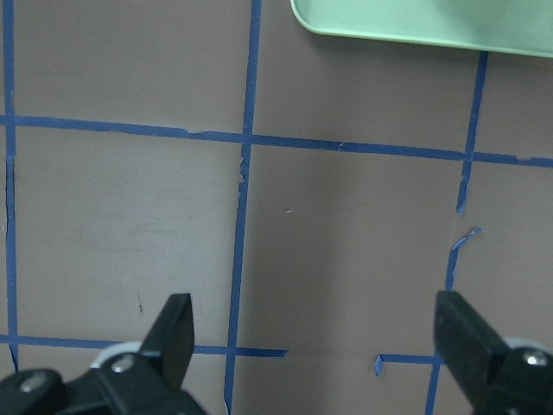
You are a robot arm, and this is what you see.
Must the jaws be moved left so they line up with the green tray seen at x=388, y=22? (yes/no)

No.

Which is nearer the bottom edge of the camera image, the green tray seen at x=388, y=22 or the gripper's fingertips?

The gripper's fingertips are closer to the bottom edge than the green tray seen at x=388, y=22.

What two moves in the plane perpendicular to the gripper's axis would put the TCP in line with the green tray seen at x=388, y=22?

Move the gripper 88 mm right and 168 mm up.

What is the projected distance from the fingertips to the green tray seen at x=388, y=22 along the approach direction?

292 mm from the fingertips.

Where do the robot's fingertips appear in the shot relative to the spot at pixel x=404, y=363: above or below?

The robot's fingertips appear above the spot at pixel x=404, y=363 in the shot.

